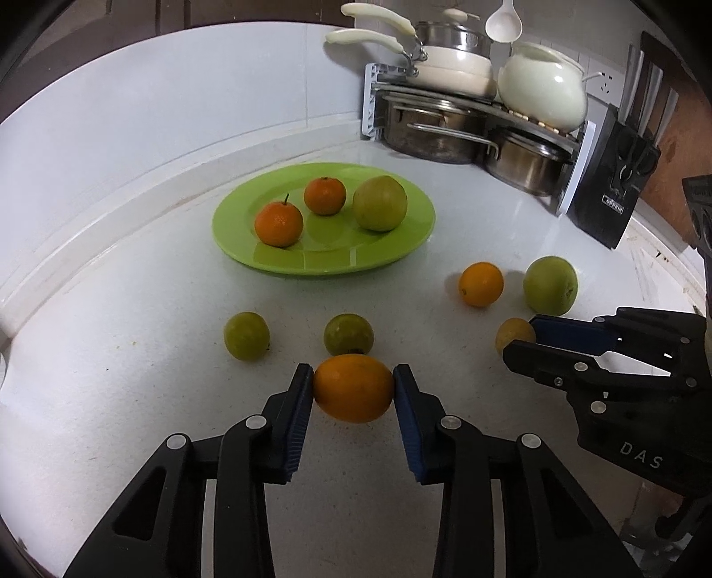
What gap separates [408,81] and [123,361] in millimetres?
568

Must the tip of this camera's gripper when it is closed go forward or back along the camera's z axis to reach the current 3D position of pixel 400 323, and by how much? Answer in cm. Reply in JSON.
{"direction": "forward", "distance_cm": 5.2}

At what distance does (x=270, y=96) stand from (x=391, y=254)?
1.104ft

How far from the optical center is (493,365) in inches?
6.31

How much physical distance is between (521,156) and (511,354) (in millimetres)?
392

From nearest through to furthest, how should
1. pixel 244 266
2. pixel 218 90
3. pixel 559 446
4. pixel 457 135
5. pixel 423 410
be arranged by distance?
pixel 423 410 < pixel 559 446 < pixel 244 266 < pixel 218 90 < pixel 457 135

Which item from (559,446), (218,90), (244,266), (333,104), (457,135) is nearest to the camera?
(559,446)

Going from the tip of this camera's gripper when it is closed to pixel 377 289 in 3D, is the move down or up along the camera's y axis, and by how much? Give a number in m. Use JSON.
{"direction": "up", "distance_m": 0.044}

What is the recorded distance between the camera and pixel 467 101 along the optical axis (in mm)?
308

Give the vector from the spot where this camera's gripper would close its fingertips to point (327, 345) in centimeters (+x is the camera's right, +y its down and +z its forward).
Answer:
(-1.4, -1.0, 2.1)

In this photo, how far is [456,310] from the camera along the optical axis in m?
0.192

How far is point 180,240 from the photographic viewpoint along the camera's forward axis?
9.59 inches

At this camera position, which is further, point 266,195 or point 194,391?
point 266,195

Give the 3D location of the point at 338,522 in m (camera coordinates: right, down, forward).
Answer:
(-0.007, 0.105, 0.098)

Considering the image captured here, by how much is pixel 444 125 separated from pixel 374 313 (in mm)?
366

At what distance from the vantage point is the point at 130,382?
0.136m

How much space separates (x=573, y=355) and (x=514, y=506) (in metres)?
0.080

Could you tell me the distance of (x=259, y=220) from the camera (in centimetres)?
20.5

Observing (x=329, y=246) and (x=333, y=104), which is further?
(x=333, y=104)

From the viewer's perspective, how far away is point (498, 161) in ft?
1.242

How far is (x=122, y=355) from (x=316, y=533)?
0.593ft

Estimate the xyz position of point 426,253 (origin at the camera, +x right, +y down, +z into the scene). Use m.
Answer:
(0.066, -0.043, 0.236)

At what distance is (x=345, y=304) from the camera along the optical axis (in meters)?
0.192

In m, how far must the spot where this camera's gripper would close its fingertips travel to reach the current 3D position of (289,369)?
0.045

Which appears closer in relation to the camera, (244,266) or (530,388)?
(530,388)

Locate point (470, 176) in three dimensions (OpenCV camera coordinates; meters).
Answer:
(0.196, -0.208, 0.390)

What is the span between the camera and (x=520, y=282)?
21.6cm
